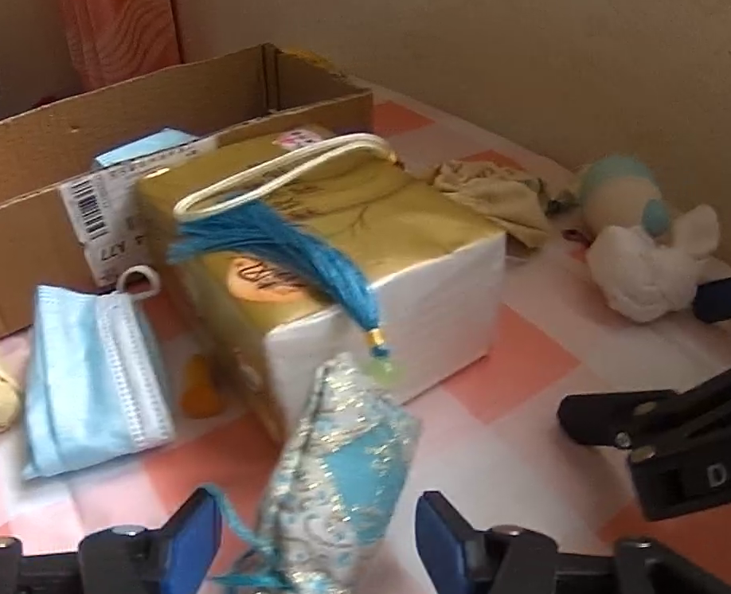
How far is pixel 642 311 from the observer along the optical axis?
243 mm

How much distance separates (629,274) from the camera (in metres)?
0.239

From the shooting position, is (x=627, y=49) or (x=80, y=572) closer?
(x=80, y=572)

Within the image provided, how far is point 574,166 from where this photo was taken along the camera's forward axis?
379 millimetres

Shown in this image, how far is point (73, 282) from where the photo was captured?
259mm

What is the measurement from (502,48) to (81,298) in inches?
12.63

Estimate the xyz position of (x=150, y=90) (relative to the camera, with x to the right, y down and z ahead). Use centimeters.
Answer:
(-13.8, -14.0, 35.8)

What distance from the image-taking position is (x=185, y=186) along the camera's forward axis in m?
0.234

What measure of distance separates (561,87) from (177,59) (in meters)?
0.699

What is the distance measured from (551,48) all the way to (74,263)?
31.3cm

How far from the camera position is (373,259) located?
7.34 inches

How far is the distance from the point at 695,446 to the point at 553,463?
0.244ft

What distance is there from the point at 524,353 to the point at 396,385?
63 mm

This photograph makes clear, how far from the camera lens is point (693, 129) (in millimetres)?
293

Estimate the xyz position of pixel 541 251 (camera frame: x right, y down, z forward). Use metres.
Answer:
(0.090, -0.025, 0.296)

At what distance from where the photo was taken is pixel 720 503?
0.123m

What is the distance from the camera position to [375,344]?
169 millimetres

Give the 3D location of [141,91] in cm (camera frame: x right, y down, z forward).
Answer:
(-14.3, -13.9, 35.5)

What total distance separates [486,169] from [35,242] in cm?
22.7

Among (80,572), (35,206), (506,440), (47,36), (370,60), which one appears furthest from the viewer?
(47,36)

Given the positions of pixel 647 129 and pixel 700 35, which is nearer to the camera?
pixel 700 35

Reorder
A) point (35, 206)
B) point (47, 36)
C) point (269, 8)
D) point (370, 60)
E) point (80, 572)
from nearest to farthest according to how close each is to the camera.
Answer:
point (80, 572) → point (35, 206) → point (370, 60) → point (269, 8) → point (47, 36)

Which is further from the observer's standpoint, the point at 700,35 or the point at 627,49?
the point at 627,49
